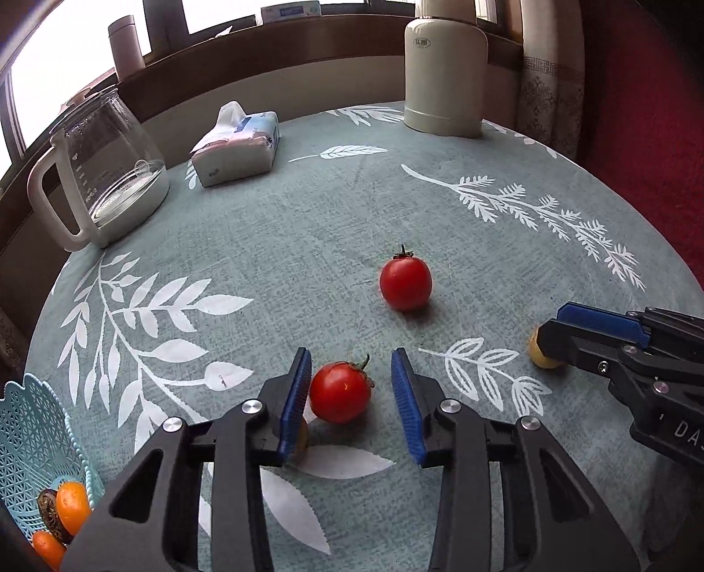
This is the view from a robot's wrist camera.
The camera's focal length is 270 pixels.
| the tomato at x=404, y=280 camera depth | 137 mm |
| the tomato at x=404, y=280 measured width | 30 mm |
